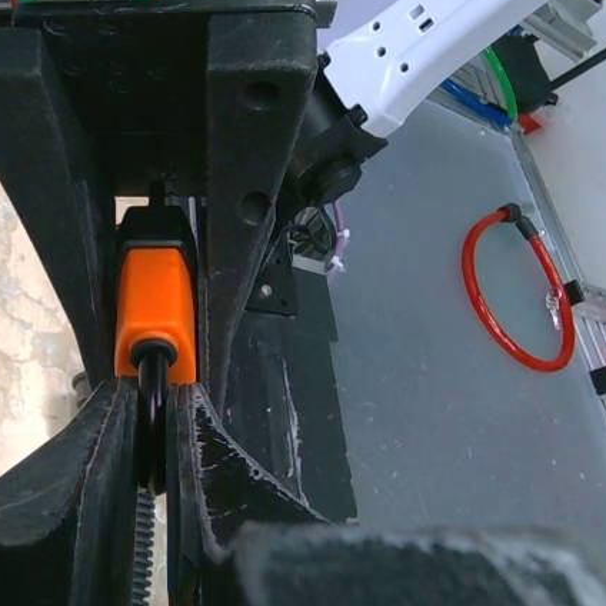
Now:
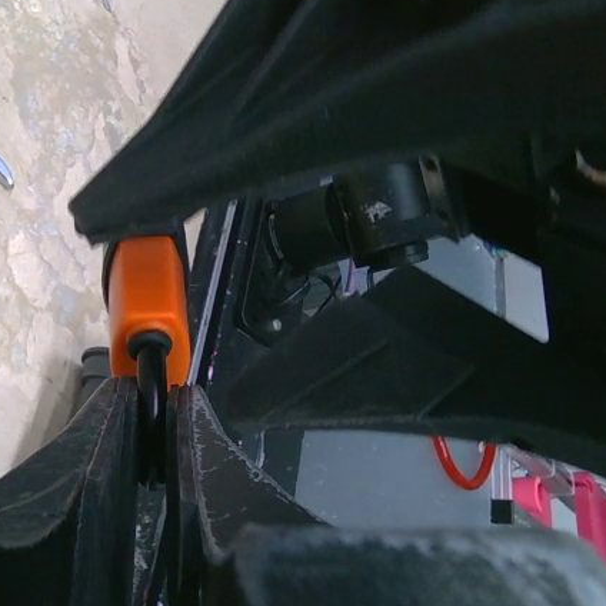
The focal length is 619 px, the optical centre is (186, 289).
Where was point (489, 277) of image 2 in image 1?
[509, 158]
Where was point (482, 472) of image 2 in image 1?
[566, 349]
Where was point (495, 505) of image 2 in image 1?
[595, 376]
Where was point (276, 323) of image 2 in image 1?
[266, 289]
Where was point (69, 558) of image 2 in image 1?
on the gripper
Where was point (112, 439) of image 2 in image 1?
on the gripper
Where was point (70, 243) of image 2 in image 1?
[35, 295]
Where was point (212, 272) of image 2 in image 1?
hidden
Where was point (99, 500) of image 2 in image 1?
on the gripper
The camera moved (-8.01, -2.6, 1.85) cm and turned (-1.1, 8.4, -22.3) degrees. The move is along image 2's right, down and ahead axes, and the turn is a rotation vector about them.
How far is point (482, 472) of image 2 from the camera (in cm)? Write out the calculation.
In image 1: (566, 349)
Lens distortion: small
With the camera's turn undone = (566, 349) rotated by (1.1, -8.4, 22.3) degrees = (408, 446)
Shift in x = 408 - 482 = -74 px
Pixels from centre = 408 - 186 = 222 px
Depth = (focal length * move right - pixels from centre * move ahead) / shift = (619 * (-8.01) - 222 * 1.85) / (-74) = (-4958.19 - 410.7) / (-74) = -5368.89 / (-74) = 72.6 cm
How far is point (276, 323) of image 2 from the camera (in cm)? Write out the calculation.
In image 1: (266, 289)
Lens distortion: small
With the camera's turn undone = (266, 289) rotated by (1.1, -8.4, 22.3) degrees = (173, 290)
Shift in x = 173 - 276 = -103 px
Pixels from centre = 173 - 186 = -13 px
Depth = (focal length * move right - pixels from centre * move ahead) / shift = (619 * (-8.01) - (-13) * 1.85) / (-103) = (-4958.19 - (-24.05)) / (-103) = -4934.14 / (-103) = 47.9 cm
